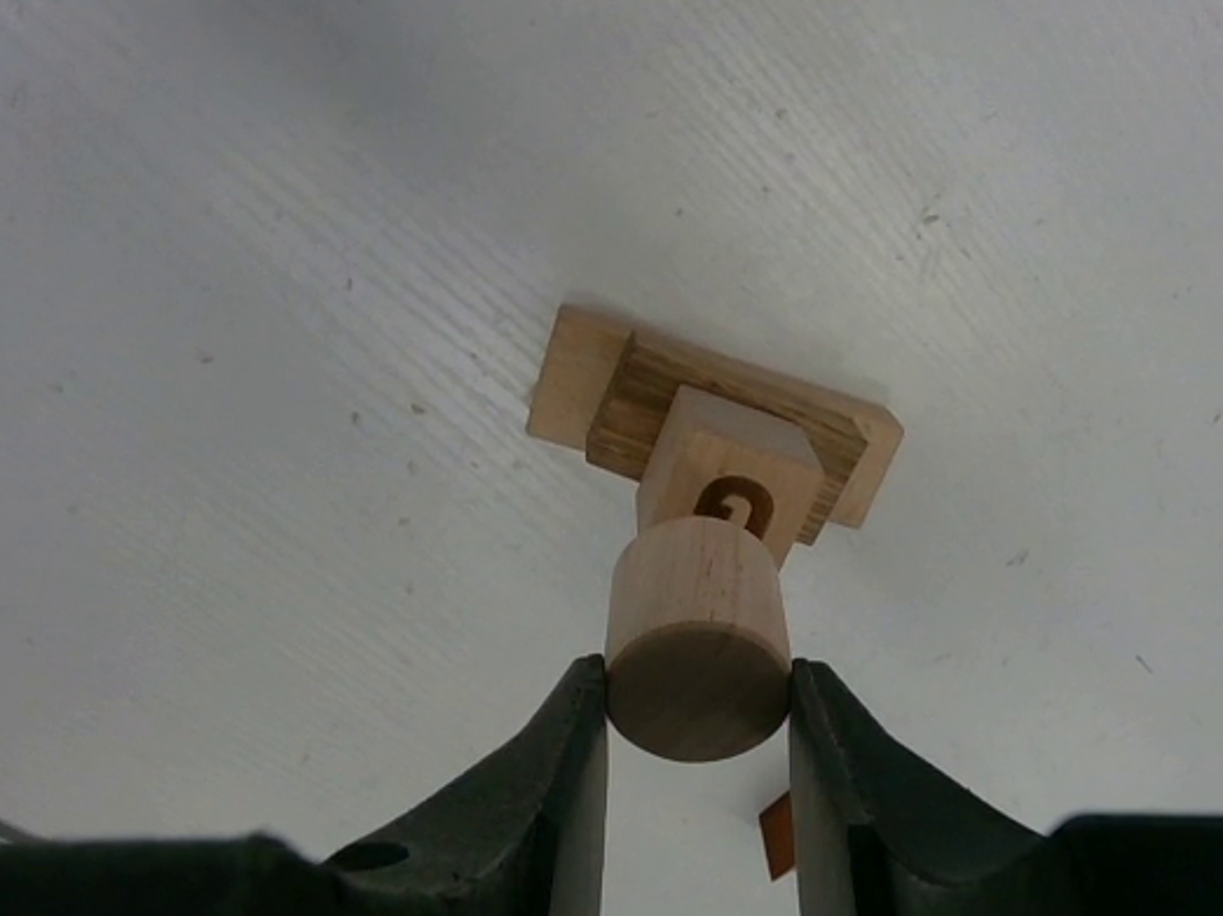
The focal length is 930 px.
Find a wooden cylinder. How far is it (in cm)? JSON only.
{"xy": [694, 647], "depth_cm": 13.0}
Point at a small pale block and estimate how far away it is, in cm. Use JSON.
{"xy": [715, 436], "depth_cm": 17.9}
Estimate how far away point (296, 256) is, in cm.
20.8
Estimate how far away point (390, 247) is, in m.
0.21
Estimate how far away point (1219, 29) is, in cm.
20.0
